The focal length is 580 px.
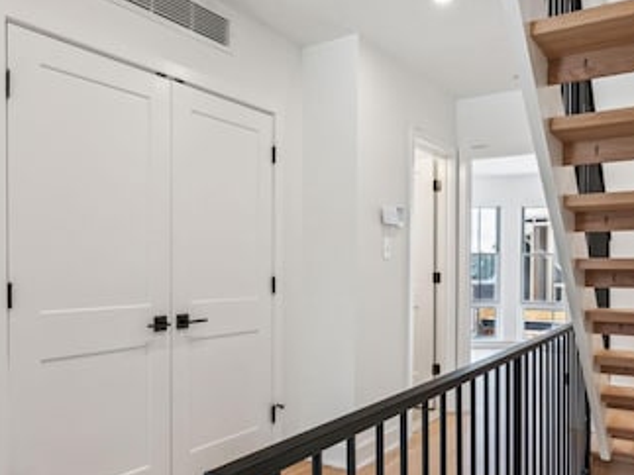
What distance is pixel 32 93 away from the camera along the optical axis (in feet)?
7.31

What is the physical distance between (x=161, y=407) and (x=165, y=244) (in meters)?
0.76

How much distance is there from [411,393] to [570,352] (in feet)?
6.39

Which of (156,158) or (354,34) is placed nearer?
(156,158)

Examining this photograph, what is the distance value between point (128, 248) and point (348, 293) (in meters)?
1.35

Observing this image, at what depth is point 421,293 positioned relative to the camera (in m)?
4.69

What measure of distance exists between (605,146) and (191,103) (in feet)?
6.04

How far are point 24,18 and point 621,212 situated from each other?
2.30m

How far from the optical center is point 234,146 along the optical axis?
10.3ft

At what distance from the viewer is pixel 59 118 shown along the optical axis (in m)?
2.31

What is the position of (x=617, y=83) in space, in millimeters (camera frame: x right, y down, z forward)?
(1947, -985, 3883)

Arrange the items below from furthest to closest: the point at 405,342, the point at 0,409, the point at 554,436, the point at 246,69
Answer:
the point at 405,342 > the point at 246,69 > the point at 554,436 > the point at 0,409

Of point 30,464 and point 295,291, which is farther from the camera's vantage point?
point 295,291

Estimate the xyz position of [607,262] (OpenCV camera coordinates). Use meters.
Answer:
(1.12, 0.10, 2.25)

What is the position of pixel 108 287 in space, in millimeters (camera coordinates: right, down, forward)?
(-875, 216, 2449)

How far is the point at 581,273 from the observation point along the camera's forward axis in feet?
7.77

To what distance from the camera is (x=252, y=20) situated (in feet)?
10.8

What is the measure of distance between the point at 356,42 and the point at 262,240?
1.28 metres

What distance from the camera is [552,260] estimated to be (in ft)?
28.8

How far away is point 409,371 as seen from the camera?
3931mm

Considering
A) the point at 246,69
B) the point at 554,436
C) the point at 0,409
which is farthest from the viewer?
the point at 246,69

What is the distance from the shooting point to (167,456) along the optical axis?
2.66 meters

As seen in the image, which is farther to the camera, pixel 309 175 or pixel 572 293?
pixel 309 175
